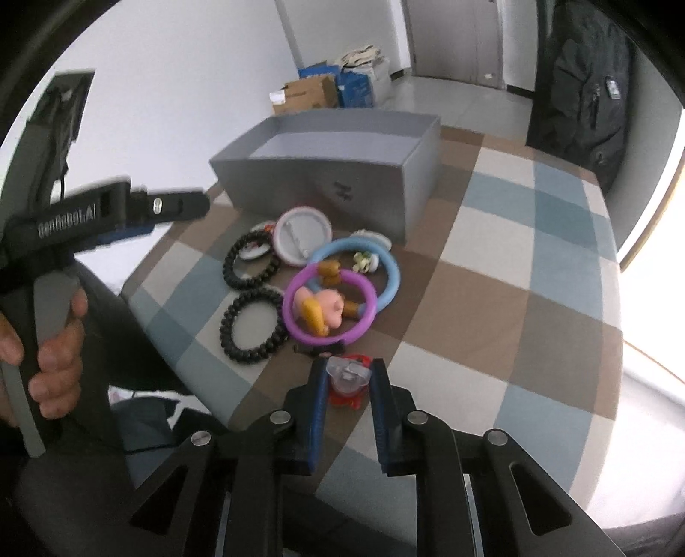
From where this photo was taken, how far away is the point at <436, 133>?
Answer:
roughly 0.166 m
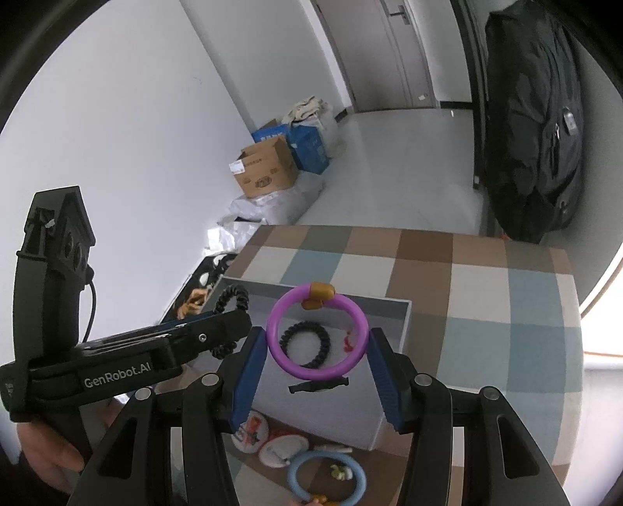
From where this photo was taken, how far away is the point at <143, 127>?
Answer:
roughly 0.661 m
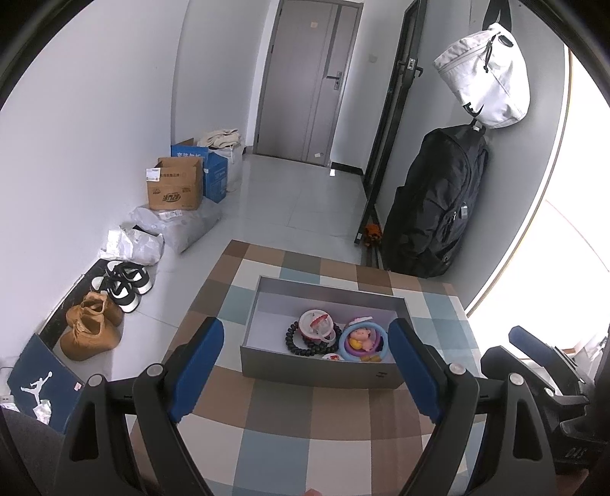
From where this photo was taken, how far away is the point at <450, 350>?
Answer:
roughly 0.287 m
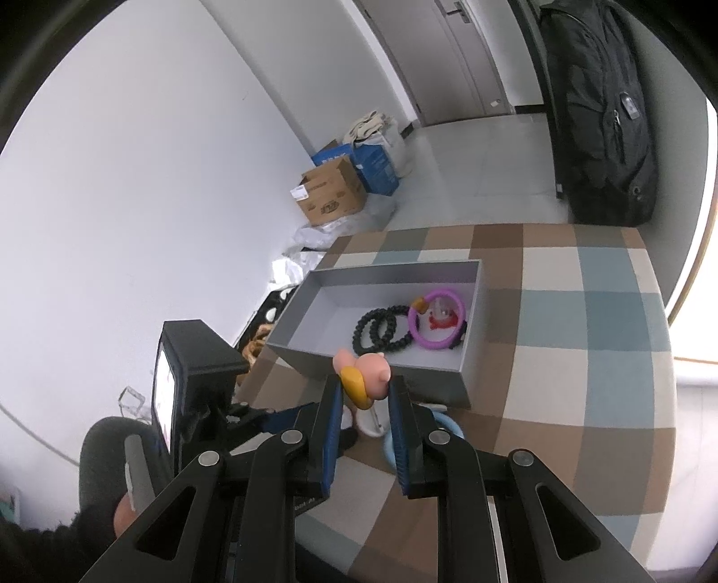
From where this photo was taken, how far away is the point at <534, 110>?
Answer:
roughly 1.464 m
